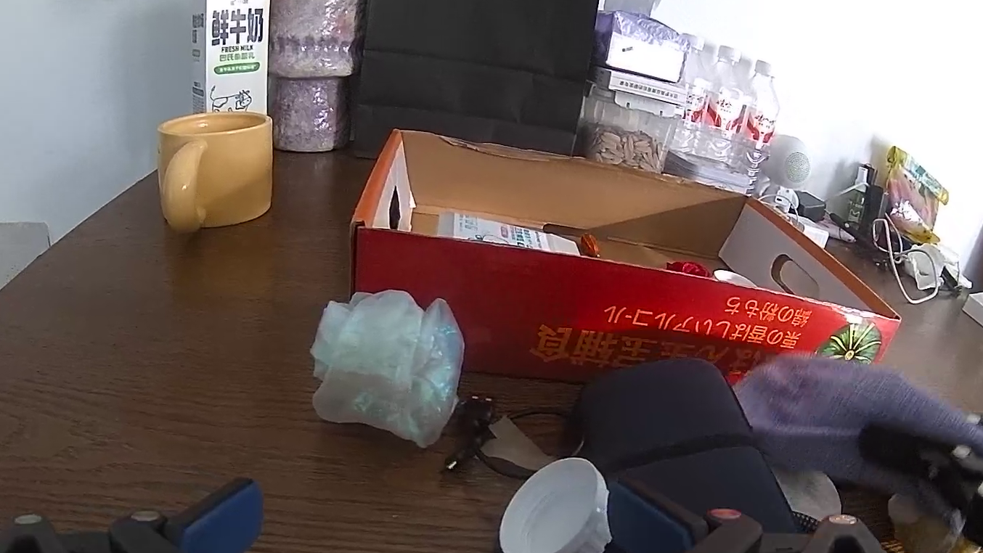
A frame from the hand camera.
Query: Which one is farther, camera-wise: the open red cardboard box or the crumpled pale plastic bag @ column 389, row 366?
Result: open red cardboard box
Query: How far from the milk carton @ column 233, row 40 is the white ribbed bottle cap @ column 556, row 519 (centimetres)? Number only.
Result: 53.9
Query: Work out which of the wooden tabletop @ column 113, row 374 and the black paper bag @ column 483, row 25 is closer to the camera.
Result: wooden tabletop
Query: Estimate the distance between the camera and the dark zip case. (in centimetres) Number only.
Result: 19.0
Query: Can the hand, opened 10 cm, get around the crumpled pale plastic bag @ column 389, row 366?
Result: yep
